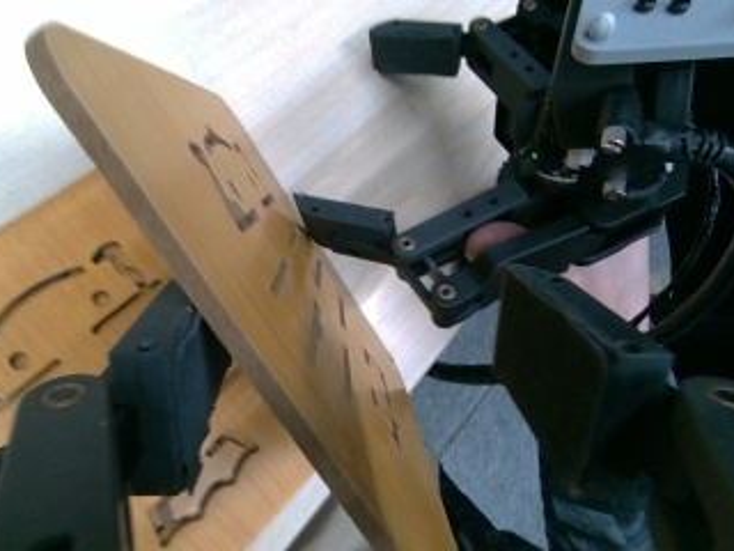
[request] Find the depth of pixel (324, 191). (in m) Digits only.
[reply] 0.222
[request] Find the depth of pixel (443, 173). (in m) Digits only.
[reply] 0.259
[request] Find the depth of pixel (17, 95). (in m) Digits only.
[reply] 0.161
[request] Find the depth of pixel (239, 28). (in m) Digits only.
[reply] 0.206
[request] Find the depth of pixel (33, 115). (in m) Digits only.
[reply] 0.164
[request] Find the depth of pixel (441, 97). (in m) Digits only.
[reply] 0.261
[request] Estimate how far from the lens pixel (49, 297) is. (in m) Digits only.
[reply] 0.155
